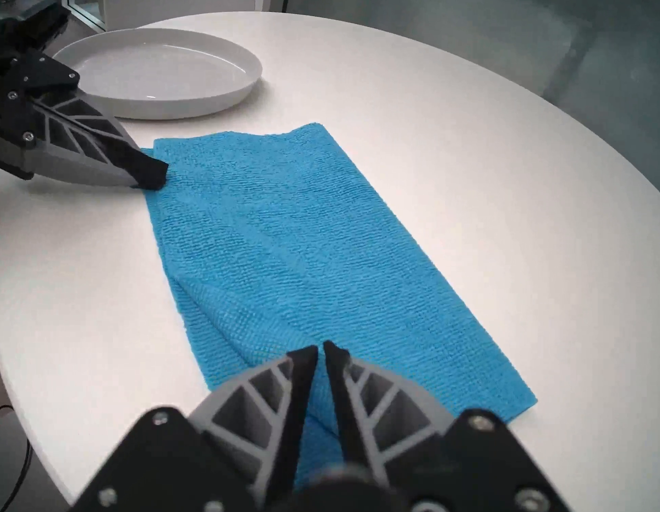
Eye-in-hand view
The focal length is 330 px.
line length pixel (174,120) to pixel (257,105) (mm) ... 79
sensor-to-pixel (149,378) distance (mm) ... 120
closer to viewer pixel (402,79) vs pixel (146,458) ... pixel (146,458)
pixel (317,445) range from camera (mm) ... 119
pixel (317,445) distance from pixel (149,378) (mm) ... 70
depth of pixel (174,120) (mm) ... 241
more remote of pixel (496,441) and pixel (257,105) ... pixel (257,105)
